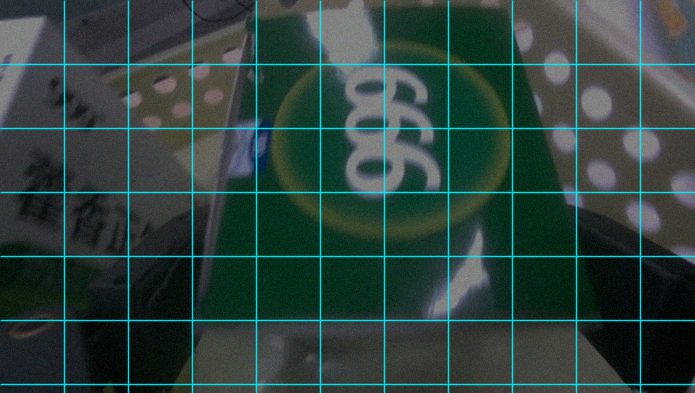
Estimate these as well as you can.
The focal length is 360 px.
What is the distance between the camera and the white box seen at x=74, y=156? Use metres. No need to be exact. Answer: 0.08
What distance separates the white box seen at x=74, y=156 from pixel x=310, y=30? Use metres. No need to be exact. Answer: 0.07
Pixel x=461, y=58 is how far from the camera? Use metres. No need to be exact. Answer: 0.09
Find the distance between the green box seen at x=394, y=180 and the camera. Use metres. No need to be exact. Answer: 0.08
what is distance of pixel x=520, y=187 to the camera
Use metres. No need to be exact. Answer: 0.07
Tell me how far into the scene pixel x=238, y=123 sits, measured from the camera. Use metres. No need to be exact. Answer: 0.08
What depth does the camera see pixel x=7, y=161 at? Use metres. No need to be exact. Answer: 0.07
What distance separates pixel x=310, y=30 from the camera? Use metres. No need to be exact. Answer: 0.10
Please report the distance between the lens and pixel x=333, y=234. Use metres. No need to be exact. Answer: 0.07
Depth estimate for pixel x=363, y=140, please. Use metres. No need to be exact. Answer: 0.08
